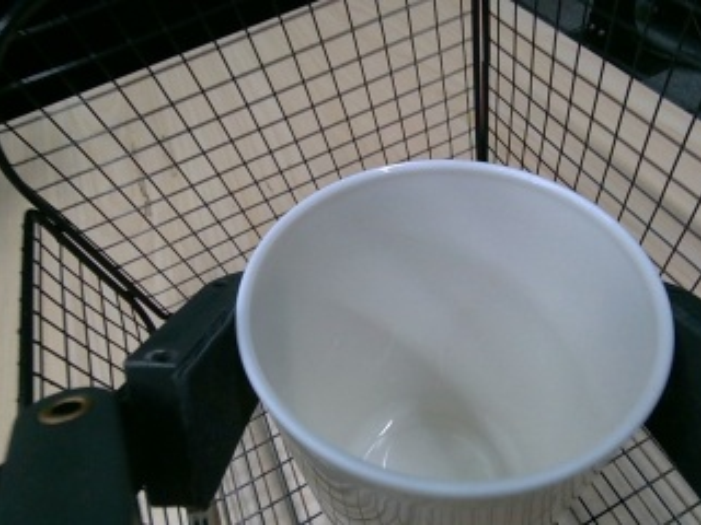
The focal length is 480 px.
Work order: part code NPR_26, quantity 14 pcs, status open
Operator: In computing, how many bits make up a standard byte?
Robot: Eight bits
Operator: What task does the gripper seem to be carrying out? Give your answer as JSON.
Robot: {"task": "placing a white cup into a wire basket or lifting it out"}
Operator: what is distance of the spot at pixel (x=566, y=191) to the camera
Robot: 7.7 centimeters.
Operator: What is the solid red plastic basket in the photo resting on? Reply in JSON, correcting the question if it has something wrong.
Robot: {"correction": "The basket is not solid red plastic; it is made of dark wire mesh.", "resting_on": "a light wood-look surface"}
Operator: Report the depth value at the spot at pixel (x=485, y=276).
Robot: 9.9 centimeters.
Operator: i need the depth for the empty cup at (x=454, y=337)
Robot: 11.7 centimeters.
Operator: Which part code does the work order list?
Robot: NPR_26
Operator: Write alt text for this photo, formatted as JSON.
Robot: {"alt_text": "Looking down into a white cup held between two dark gripper fingers, with a black wire basket around it."}
